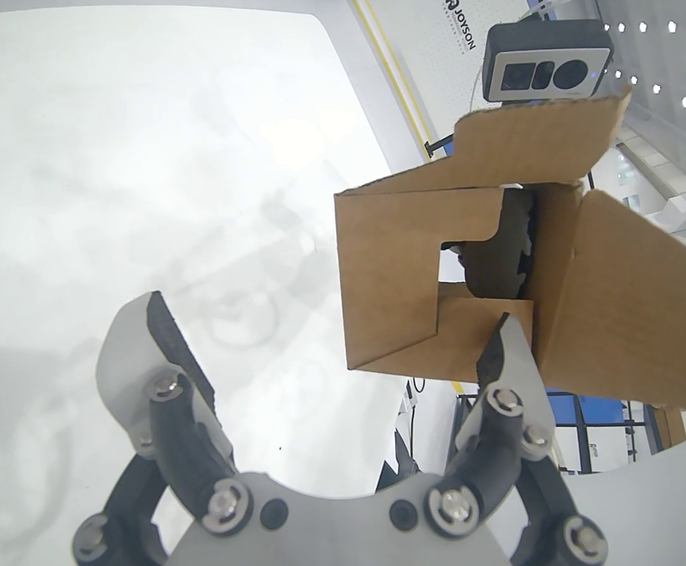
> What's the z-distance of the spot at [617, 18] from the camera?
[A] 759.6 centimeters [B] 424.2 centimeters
[B]
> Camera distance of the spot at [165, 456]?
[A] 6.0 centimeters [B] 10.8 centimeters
[A]
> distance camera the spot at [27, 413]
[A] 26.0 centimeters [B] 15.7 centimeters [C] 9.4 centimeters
[B]
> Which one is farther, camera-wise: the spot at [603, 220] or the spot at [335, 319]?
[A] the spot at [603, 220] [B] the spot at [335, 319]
[B]
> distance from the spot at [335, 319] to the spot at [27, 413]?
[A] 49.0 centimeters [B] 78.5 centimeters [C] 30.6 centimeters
[C]
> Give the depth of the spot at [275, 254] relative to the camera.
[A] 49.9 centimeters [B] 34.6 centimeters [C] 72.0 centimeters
[B]
